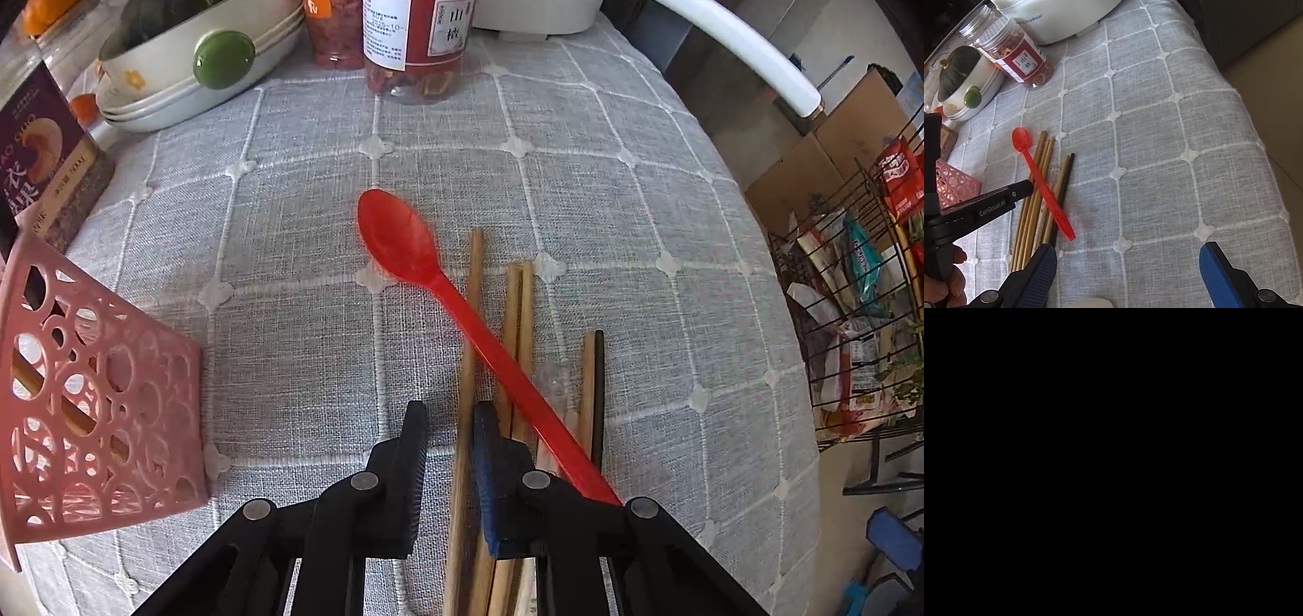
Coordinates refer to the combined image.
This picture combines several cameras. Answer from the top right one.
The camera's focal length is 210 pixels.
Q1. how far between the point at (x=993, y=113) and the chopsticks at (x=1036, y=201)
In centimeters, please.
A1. 22.1 cm.

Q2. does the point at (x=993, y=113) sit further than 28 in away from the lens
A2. No.

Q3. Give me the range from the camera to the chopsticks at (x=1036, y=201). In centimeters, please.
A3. 26.3 cm.

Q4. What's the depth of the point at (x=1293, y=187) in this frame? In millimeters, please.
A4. 415 mm.

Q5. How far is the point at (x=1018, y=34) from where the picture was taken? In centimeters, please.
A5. 29.6 cm.

